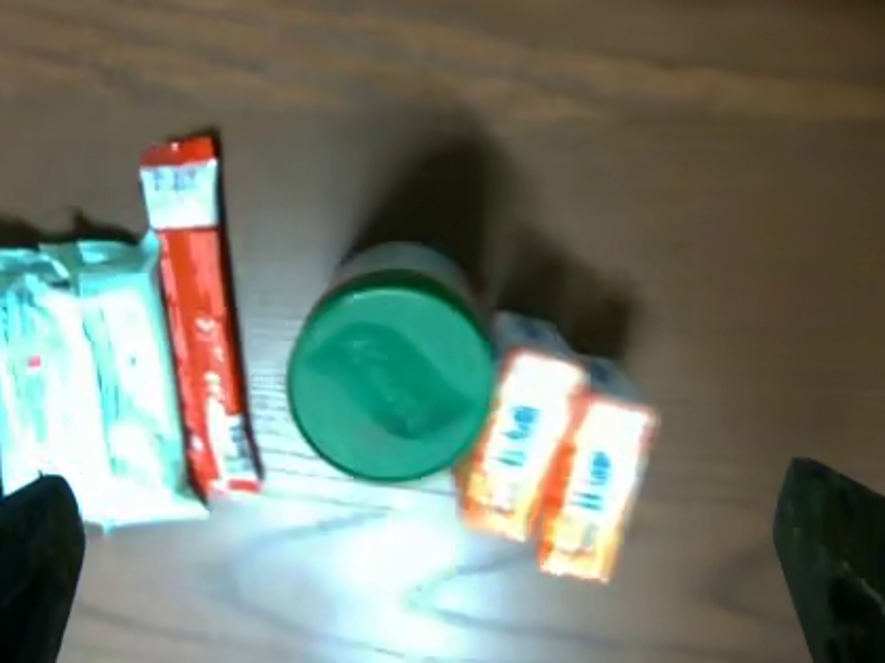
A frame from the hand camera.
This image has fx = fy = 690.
fingers to the green lid @ (390, 363) forward along the gripper's pointing direction - 10.7 centimeters
the package @ (66, 301) distance from fingertips - 22.8 centimeters
end effector lateral offset to the green lid @ (390, 363) - left 0.8 centimeters
